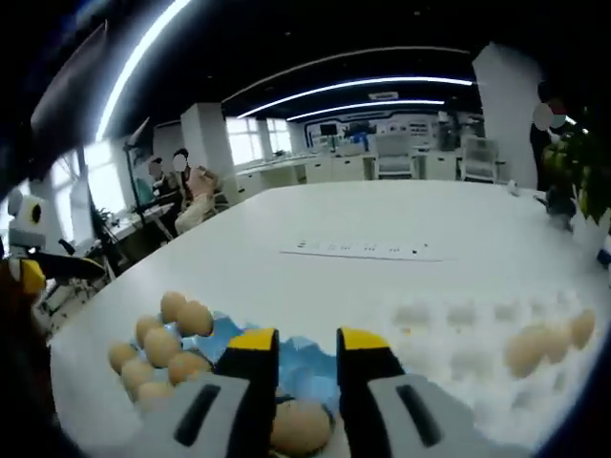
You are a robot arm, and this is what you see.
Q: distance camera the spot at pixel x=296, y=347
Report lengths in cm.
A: 14.8
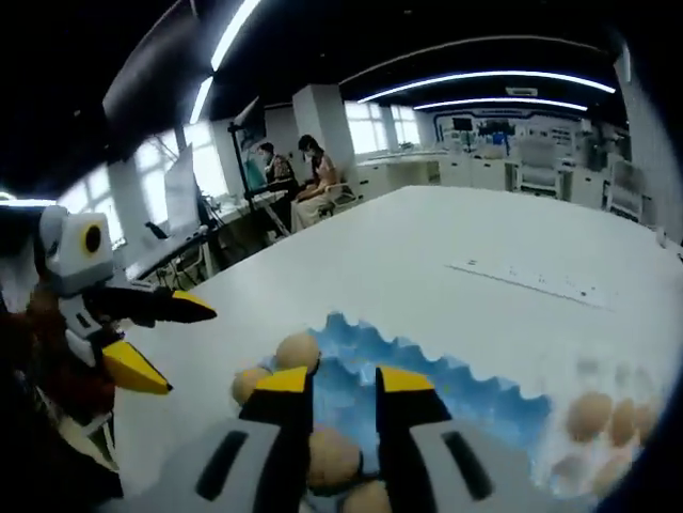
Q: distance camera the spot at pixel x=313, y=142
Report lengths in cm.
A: 198.3
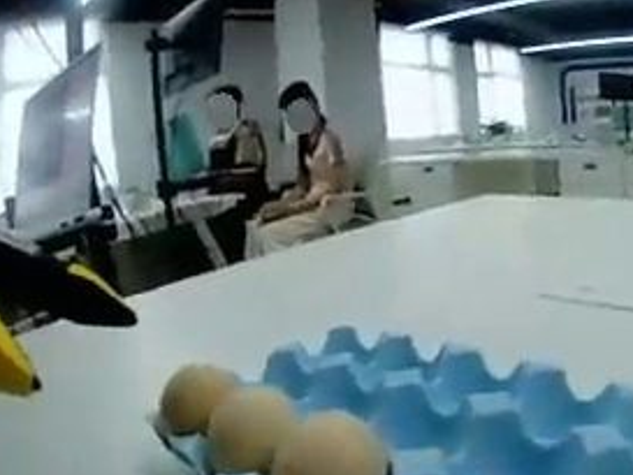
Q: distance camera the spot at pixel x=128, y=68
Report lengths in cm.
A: 432.3
